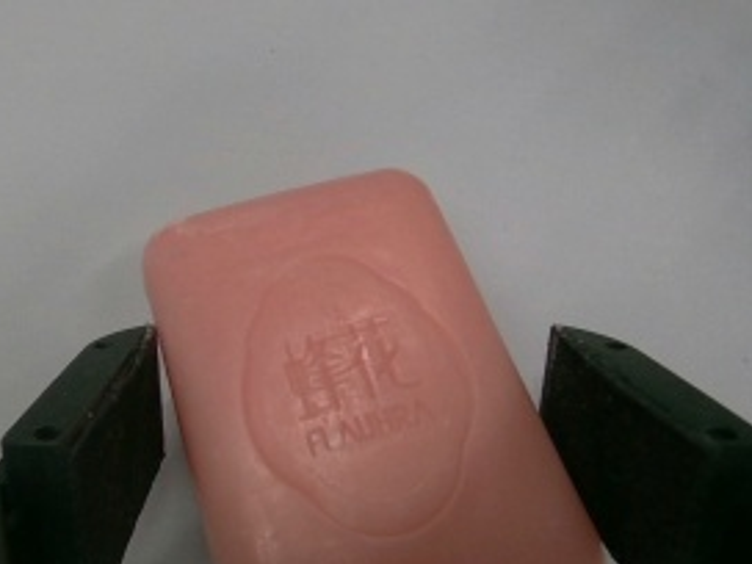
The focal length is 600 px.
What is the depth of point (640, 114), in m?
0.144
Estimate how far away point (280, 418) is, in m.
0.088
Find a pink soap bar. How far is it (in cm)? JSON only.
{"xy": [402, 537], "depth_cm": 8.2}
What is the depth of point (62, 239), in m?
0.131
